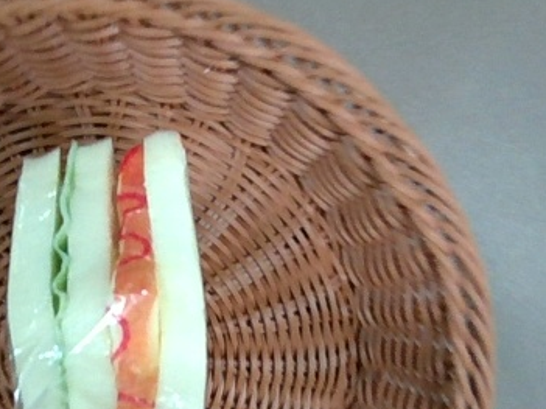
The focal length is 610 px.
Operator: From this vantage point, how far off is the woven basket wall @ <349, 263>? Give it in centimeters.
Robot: Roughly 25.4 centimeters from the viewpoint.
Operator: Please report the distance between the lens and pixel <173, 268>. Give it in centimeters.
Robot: It's about 12.1 centimeters away.
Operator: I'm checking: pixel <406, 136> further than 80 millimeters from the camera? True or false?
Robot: True
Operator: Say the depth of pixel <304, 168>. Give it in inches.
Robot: Around 9.4 inches.
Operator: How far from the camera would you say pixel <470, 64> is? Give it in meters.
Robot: Its depth is about 0.264 meters.
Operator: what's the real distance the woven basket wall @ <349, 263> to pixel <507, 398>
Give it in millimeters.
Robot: My estimate is 105 millimeters.
